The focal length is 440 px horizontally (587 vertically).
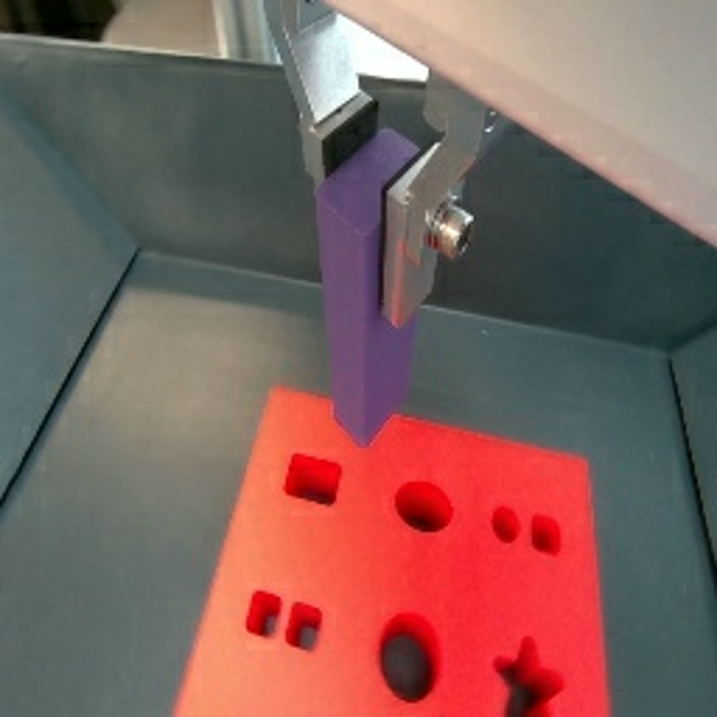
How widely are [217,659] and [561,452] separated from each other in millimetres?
281

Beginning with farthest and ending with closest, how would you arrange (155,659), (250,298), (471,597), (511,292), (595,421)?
1. (250,298)
2. (511,292)
3. (595,421)
4. (155,659)
5. (471,597)

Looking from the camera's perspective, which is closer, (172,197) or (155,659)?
(155,659)

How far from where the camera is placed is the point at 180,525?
332mm

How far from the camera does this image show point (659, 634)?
295 mm

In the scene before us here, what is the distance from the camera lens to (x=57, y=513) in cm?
33.7

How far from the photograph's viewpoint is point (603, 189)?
34.4cm

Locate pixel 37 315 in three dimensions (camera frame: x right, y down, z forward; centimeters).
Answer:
(-27.5, -2.8, 38.0)

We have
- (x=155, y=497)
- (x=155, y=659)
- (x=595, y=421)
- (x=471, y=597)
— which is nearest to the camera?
(x=471, y=597)

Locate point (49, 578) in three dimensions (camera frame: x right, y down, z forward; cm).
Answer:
(-22.0, 12.0, 31.5)

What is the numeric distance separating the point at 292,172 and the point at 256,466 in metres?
0.202

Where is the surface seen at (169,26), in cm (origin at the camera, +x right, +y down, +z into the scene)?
(-43.7, -60.1, 104.5)

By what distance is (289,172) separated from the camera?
0.391 meters

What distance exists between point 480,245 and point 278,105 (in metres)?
0.196

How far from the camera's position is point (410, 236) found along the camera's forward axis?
0.125 metres

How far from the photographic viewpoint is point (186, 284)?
17.53 inches

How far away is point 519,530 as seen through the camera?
0.912 feet

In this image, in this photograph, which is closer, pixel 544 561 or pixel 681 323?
pixel 544 561

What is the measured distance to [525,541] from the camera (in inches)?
10.79

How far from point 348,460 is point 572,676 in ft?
0.525

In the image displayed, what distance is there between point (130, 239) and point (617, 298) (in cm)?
47.9

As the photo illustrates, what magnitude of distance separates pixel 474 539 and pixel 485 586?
0.073 feet
